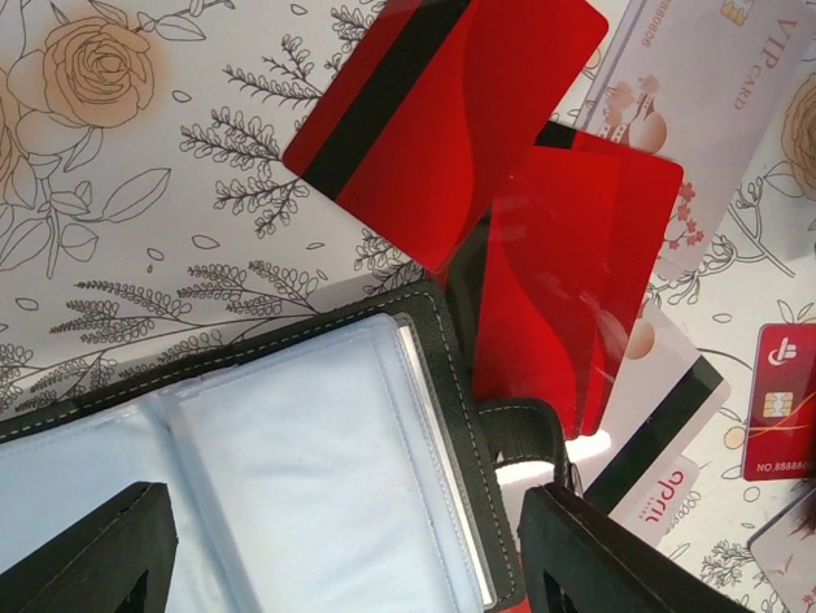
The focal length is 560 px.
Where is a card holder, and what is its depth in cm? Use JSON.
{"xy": [304, 434], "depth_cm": 14.7}
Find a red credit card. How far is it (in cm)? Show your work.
Location: (789, 396)
Endpoints: (780, 478), (797, 324)
Apparent size = √((797 − 780)² + (478 − 324)²) = 155 px
True size ≈ 5.3 cm
Depth = focal length × true size ÷ apparent size = 560 × 5.3 ÷ 155 = 19.1 cm
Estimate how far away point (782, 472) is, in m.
0.191
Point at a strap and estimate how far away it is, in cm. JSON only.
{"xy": [522, 427], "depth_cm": 16.2}
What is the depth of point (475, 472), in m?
0.162
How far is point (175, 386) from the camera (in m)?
0.145
